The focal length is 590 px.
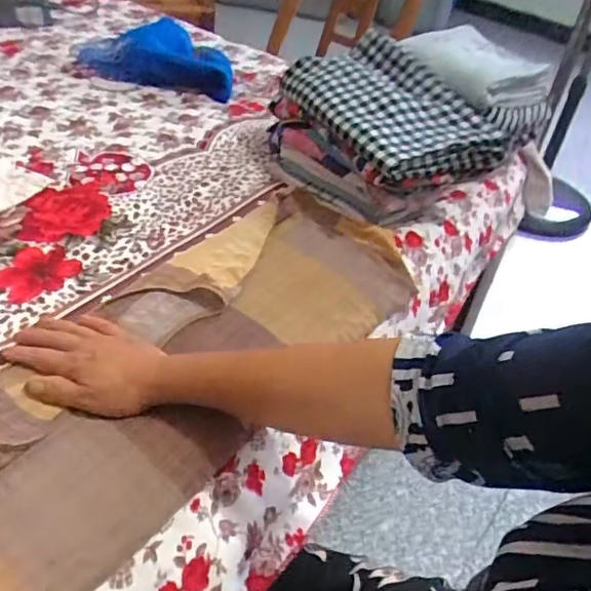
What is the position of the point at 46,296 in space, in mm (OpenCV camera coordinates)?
(-246, 1, 579)

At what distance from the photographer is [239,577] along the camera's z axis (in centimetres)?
46.0

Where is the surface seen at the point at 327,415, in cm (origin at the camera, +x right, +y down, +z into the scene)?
(2.3, 8.5, 41.6)

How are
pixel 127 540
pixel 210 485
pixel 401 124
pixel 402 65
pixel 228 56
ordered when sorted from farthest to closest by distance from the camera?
pixel 228 56
pixel 402 65
pixel 401 124
pixel 210 485
pixel 127 540

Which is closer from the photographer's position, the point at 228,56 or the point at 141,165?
the point at 141,165

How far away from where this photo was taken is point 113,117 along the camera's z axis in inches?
34.05

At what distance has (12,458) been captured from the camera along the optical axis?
430mm

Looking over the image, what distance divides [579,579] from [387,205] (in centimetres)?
46.9

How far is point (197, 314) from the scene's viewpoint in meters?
0.561

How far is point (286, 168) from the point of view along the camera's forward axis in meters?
0.750

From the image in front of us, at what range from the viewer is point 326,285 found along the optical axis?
605 millimetres

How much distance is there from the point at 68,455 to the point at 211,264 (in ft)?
0.779

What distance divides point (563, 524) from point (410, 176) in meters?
0.420

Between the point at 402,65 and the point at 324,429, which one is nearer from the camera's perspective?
the point at 324,429

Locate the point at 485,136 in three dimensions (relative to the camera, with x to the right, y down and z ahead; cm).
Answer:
(21.1, -17.6, 65.0)

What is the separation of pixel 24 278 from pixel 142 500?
287 mm

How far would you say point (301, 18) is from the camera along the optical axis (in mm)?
2009

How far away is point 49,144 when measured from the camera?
0.796 meters

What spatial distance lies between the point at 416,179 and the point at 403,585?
401mm

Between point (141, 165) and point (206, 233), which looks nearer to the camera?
point (206, 233)

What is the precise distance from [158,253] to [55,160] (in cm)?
24.3

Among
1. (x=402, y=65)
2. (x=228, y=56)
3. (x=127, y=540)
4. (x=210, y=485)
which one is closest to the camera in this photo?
(x=127, y=540)

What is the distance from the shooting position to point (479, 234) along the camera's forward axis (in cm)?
76.9
